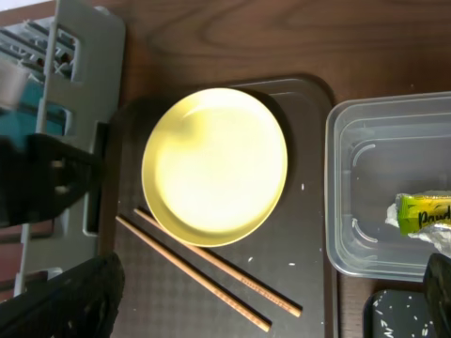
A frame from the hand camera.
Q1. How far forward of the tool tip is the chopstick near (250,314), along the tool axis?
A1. 164 mm.

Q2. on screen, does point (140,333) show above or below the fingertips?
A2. Below.

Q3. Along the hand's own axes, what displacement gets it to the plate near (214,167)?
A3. 69 mm to the left; 84 mm down; 267 mm forward.

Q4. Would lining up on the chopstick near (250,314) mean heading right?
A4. No.

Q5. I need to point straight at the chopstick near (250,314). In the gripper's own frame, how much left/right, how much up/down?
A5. 22 mm to the left; 214 mm down.

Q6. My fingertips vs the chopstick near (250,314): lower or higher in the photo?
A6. Higher.

